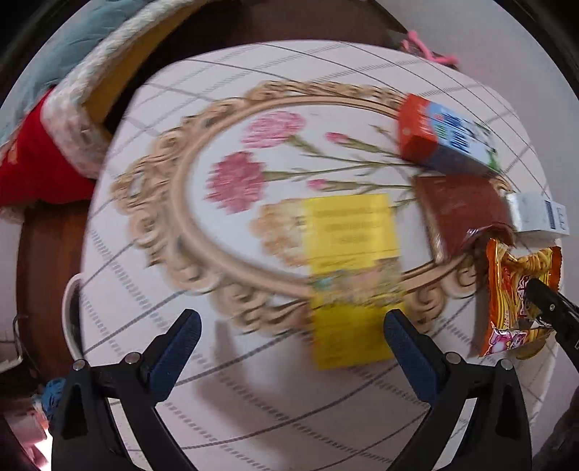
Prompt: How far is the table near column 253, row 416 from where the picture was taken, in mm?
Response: 111 millimetres

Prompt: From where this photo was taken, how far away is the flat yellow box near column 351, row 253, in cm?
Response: 12.6 centimetres

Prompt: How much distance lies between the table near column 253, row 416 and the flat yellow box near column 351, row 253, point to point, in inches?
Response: 4.8 inches

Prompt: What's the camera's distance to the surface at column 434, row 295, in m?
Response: 0.119 metres

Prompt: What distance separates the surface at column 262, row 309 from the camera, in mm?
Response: 124 millimetres

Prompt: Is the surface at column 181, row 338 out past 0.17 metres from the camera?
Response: No

